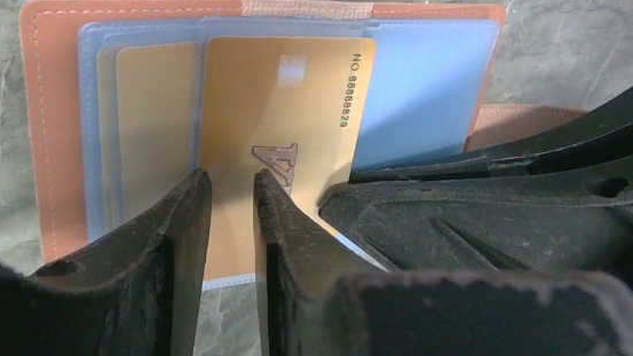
The yellow-orange VIP credit card seen at x=283, y=88 lies ahead of the gripper tips, along the gripper axis, by 2.2 centimeters.
Measured against the claw, the yellow-orange VIP credit card seen at x=283, y=88 lies right.
